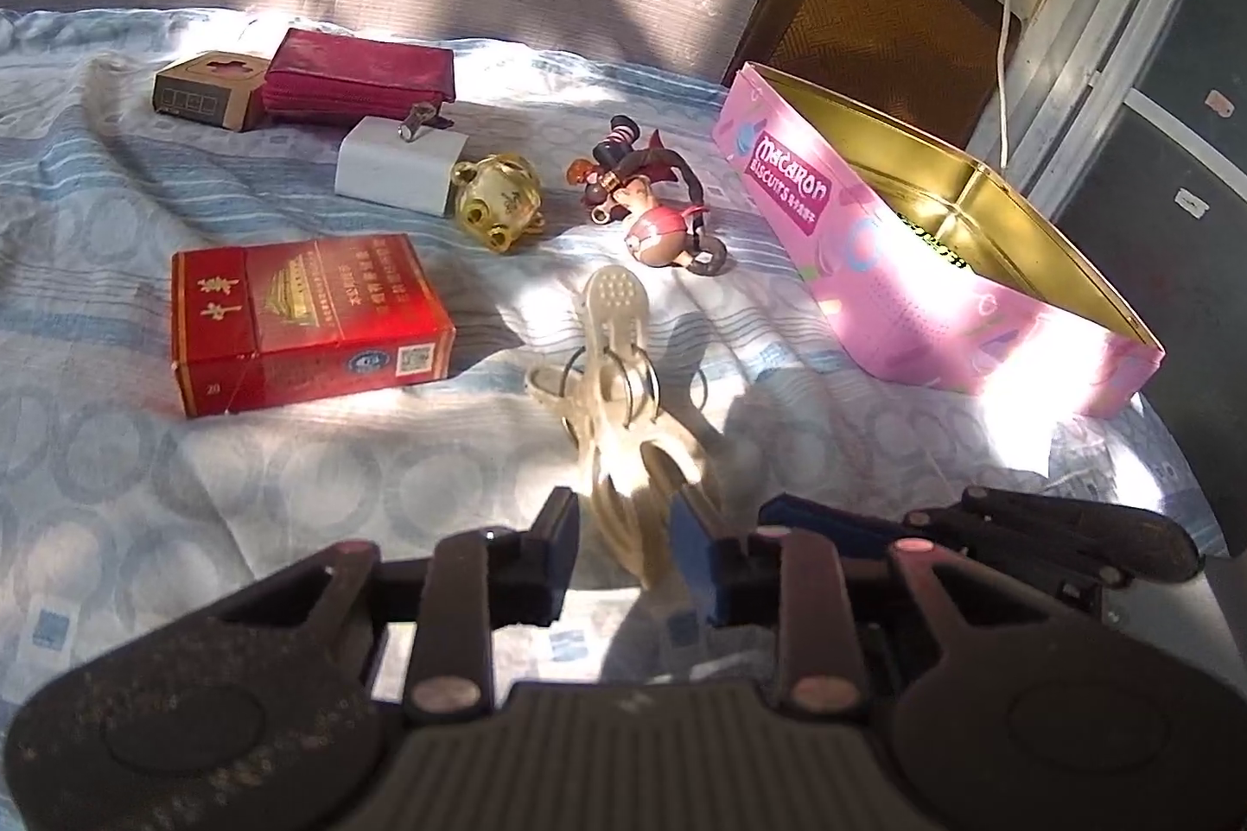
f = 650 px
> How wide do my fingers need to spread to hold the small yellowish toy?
0.038 m
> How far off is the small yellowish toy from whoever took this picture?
0.263 m
